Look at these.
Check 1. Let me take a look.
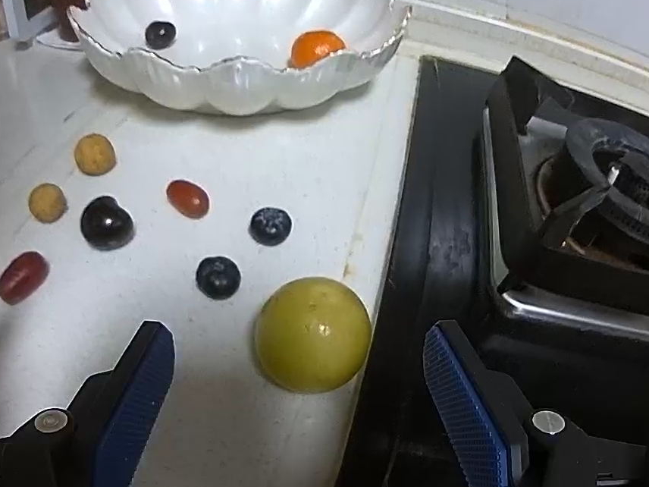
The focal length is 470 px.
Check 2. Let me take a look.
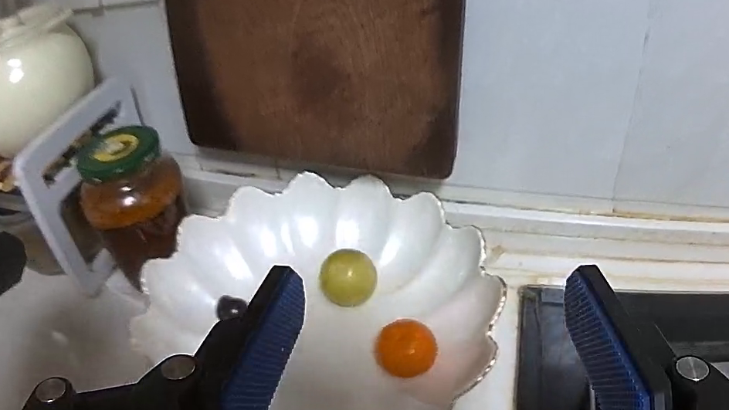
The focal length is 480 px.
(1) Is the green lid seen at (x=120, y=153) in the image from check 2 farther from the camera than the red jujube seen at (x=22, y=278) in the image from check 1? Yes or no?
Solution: Yes.
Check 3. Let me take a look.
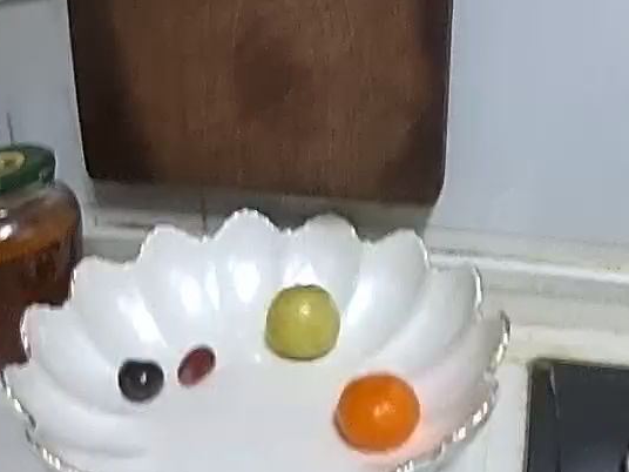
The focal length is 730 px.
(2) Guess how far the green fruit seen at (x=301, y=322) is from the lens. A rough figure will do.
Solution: Around 45 cm.
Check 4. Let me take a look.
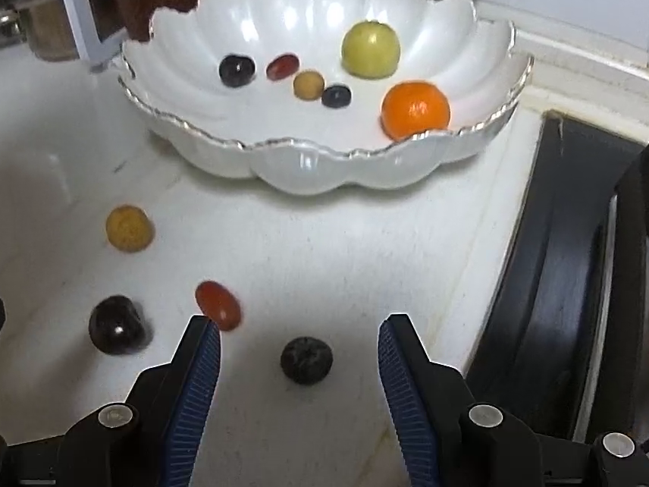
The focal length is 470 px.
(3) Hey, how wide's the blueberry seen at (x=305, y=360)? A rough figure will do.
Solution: Around 2 cm.
